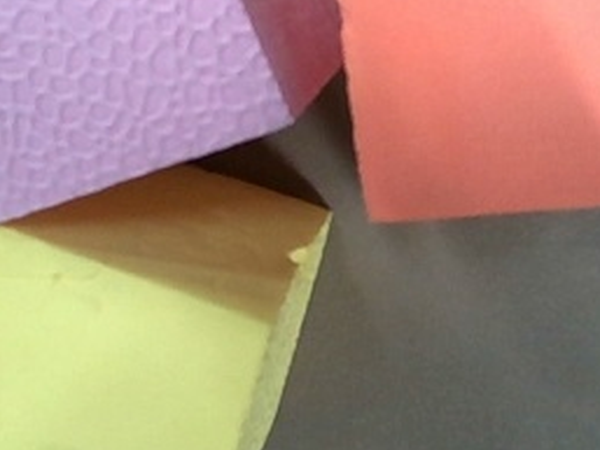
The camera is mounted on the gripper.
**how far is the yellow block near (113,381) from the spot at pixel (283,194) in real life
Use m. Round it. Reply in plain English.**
The segment joining the spot at pixel (283,194) and the yellow block near (113,381) has a length of 0.06 meters.

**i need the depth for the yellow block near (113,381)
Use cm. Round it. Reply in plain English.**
Looking through the camera, the yellow block near (113,381) is about 16 centimeters away.

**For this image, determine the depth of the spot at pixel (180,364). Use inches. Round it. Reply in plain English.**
The camera is separated from the spot at pixel (180,364) by 6 inches.

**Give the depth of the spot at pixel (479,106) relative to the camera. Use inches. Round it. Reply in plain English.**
The depth of the spot at pixel (479,106) is 5 inches.

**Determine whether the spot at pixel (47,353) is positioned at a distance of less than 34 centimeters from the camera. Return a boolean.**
true

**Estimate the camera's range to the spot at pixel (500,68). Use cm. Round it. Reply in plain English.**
The range from the camera to the spot at pixel (500,68) is 13 centimeters.

